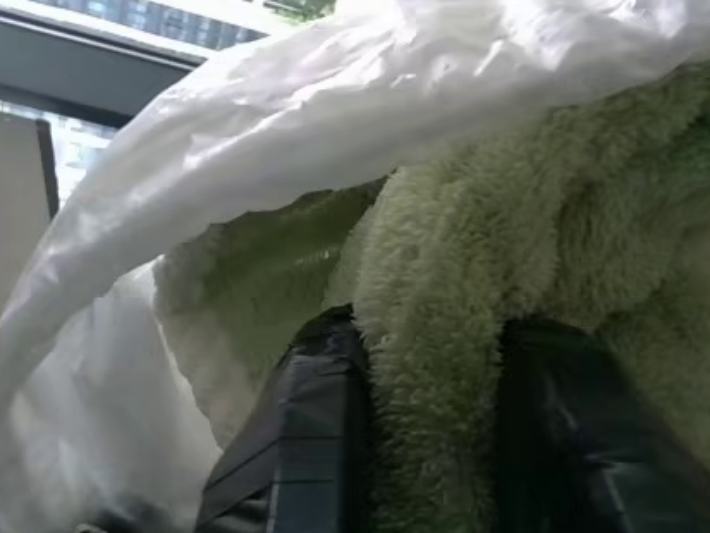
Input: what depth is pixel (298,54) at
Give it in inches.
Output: Around 4.1in
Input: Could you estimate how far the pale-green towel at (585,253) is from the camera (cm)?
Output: Around 8.7cm
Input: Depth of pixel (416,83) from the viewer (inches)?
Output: Around 3.2in
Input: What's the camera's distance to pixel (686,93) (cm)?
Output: Around 8.0cm
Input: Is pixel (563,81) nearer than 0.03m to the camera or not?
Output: No
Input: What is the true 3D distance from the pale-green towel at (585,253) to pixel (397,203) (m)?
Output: Around 0.025m
